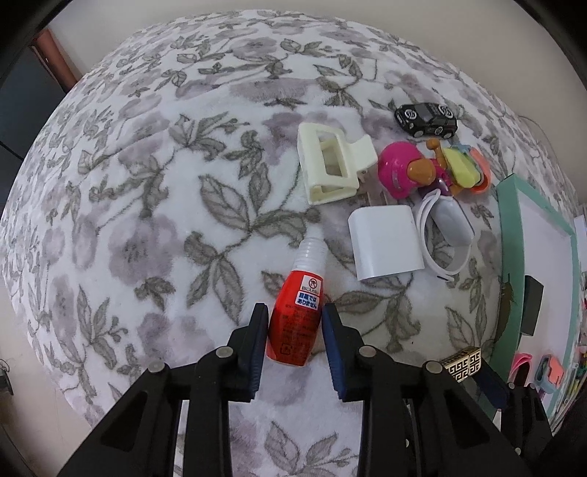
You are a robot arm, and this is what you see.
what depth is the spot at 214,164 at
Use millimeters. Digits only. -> 159
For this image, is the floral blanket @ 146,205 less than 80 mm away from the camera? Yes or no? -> No.
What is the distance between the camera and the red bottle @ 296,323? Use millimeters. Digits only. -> 109
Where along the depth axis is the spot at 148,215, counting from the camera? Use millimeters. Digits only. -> 150
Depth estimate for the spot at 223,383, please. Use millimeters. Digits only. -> 62
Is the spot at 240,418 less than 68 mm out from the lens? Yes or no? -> No.
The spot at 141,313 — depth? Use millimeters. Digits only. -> 135
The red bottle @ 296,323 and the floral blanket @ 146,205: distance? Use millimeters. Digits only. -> 147
